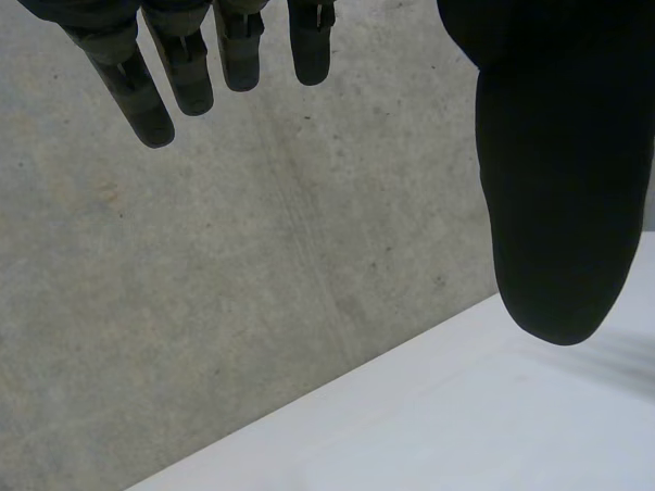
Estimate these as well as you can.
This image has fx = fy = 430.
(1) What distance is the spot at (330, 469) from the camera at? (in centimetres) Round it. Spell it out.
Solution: fifty centimetres
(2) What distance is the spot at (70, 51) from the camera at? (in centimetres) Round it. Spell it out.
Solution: fifty-nine centimetres
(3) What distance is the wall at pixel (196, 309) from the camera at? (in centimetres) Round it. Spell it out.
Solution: sixty-five centimetres
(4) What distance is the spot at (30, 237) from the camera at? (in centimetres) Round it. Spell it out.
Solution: fifty-eight centimetres
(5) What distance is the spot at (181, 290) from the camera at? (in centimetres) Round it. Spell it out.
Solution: sixty-five centimetres
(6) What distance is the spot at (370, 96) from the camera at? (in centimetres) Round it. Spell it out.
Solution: seventy-four centimetres
